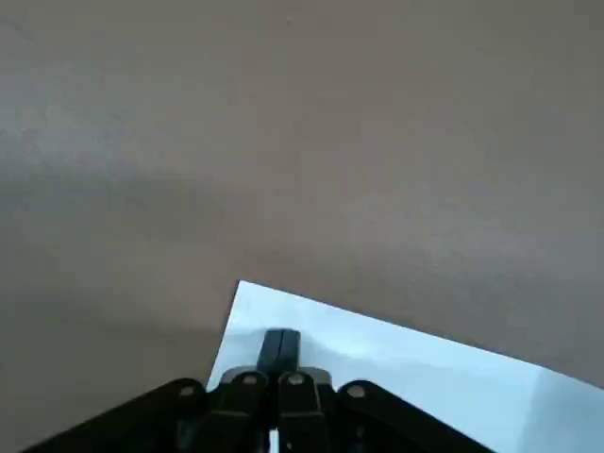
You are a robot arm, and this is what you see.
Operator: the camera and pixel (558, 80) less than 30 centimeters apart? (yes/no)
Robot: yes
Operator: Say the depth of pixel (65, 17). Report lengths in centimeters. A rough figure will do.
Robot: about 15 centimeters
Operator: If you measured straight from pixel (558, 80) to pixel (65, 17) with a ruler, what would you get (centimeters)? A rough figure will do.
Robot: about 22 centimeters
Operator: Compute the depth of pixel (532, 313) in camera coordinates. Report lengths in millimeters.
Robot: about 171 millimeters
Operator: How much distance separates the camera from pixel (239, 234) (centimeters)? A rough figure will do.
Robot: about 16 centimeters
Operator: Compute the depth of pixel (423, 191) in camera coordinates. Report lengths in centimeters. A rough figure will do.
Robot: about 16 centimeters
